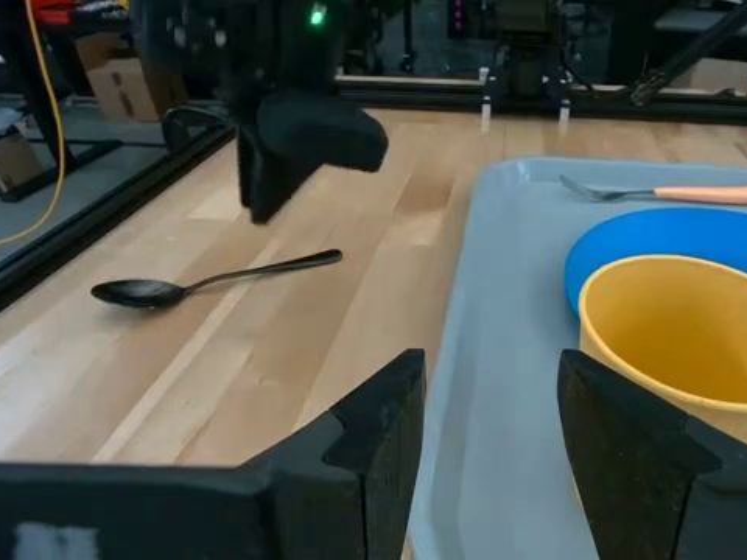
distance, fingertips to the spoon at [123, 293]: 32 centimetres
